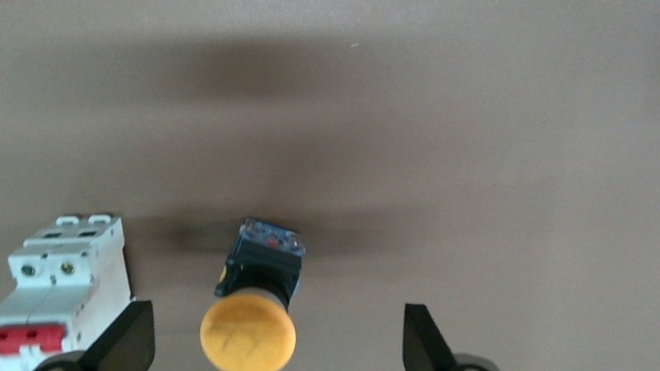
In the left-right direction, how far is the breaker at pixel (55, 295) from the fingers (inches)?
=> Left: 4 in
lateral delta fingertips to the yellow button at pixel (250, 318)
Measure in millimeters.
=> Left: 13 mm
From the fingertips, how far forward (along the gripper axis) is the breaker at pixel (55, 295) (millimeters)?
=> 27 mm
